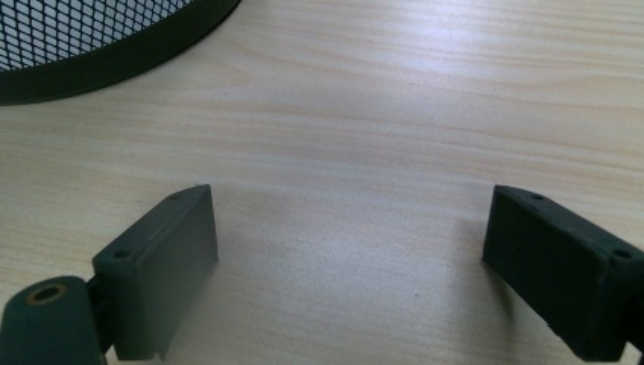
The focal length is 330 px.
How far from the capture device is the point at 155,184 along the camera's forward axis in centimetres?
13.0

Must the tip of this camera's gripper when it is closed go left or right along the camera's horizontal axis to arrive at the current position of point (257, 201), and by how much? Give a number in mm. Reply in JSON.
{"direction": "left", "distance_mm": 33}

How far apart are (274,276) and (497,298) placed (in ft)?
0.247

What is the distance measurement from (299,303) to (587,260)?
80 mm

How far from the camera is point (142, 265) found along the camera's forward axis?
60 millimetres

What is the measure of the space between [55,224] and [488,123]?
177 mm

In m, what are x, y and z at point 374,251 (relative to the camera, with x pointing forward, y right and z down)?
(0.118, 0.019, 0.025)

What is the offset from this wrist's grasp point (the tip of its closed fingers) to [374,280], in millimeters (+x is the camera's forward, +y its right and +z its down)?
(1, 9, 27)

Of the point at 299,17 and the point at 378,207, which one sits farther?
the point at 299,17

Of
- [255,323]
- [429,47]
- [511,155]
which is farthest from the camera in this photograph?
[429,47]

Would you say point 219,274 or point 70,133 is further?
point 70,133

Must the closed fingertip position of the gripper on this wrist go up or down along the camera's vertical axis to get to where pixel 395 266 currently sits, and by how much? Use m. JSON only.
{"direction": "down", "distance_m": 0.023}

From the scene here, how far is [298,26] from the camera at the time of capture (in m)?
0.167

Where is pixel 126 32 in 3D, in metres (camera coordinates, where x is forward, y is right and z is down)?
(0.141, -0.084, -0.064)

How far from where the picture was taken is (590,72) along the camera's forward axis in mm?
152

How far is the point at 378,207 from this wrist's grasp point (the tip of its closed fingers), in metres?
0.018

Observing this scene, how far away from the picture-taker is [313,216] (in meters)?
0.124

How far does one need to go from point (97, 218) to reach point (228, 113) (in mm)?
65

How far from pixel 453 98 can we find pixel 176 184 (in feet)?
0.402

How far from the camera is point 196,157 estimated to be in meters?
0.135

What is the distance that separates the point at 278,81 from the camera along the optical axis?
0.497 ft

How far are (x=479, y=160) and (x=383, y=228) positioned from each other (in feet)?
0.163

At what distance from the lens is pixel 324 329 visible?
0.352 feet

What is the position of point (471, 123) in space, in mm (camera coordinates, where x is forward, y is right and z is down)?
(140, 64, -25)

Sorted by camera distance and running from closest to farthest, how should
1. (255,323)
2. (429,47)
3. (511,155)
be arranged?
1. (255,323)
2. (511,155)
3. (429,47)

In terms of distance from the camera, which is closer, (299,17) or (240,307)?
(240,307)

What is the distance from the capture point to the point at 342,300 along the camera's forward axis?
111 millimetres
